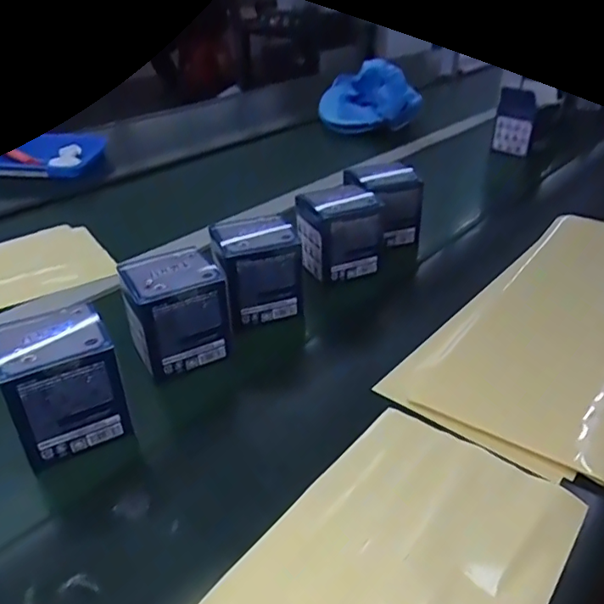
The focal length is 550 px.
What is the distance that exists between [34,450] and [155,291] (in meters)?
0.16

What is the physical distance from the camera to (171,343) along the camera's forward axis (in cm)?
50.8

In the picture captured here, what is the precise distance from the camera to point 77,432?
43.6 centimetres

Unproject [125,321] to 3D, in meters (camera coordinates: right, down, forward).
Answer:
(-0.176, 0.019, 0.552)

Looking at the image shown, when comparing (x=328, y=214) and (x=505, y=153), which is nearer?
(x=328, y=214)

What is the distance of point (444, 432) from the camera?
454 millimetres

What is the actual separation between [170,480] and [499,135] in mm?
864

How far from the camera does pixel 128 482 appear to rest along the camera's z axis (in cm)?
47.3

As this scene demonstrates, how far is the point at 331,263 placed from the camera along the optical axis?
64.8cm

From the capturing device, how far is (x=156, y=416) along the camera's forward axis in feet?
1.84

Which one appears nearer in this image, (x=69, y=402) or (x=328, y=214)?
(x=69, y=402)

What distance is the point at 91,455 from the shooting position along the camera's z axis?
451 mm

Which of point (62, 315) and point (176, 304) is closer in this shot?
point (62, 315)

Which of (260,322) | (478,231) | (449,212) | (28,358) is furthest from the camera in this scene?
(449,212)

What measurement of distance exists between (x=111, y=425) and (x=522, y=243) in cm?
64.7

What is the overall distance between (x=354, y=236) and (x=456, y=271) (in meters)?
0.46

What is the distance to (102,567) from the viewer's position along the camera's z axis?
46.6 centimetres

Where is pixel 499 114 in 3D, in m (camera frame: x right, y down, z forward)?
(0.375, -0.358, 1.049)

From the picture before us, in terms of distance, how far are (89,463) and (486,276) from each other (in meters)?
0.73

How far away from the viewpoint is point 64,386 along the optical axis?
16.13 inches

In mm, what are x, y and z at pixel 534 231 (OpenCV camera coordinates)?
(335, -102, 792)

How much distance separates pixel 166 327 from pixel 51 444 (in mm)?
134

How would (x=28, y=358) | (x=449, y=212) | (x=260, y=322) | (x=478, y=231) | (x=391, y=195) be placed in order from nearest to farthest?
(x=28, y=358) → (x=260, y=322) → (x=391, y=195) → (x=478, y=231) → (x=449, y=212)
